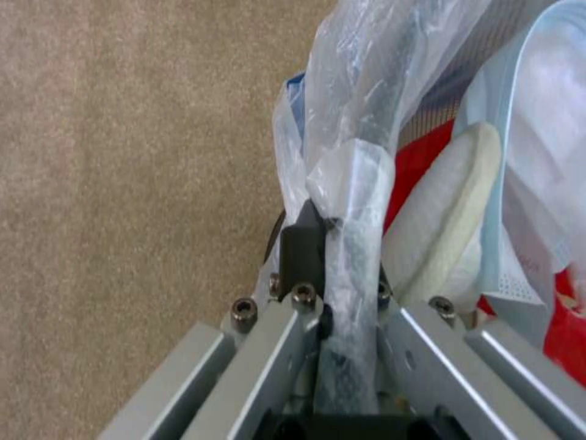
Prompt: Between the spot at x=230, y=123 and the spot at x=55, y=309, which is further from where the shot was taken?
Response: The spot at x=230, y=123

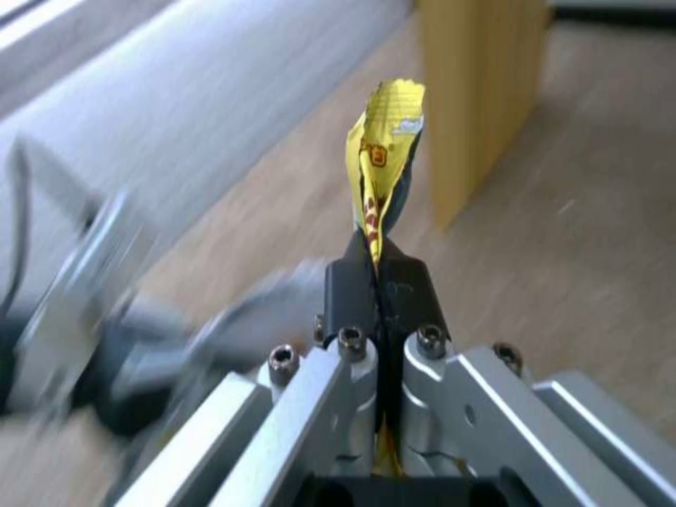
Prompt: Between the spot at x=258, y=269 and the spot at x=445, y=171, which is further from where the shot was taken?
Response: The spot at x=258, y=269

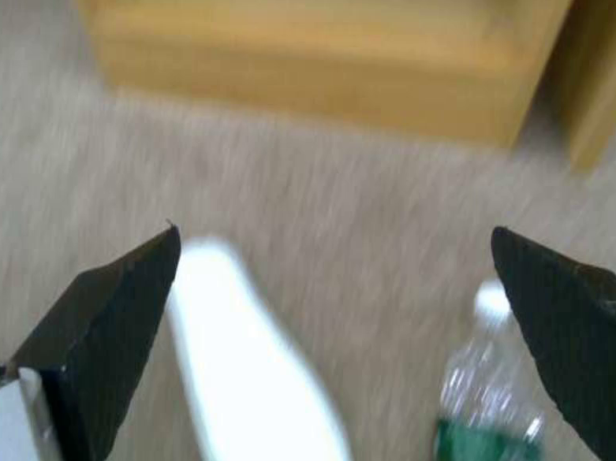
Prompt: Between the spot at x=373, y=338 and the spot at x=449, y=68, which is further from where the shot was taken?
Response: The spot at x=449, y=68

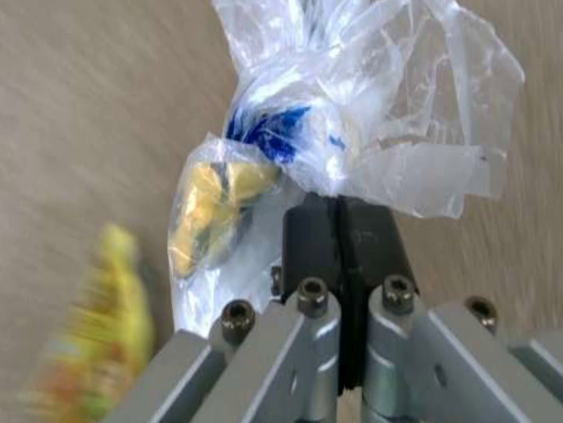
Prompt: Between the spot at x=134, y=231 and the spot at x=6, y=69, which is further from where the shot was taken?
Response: The spot at x=6, y=69

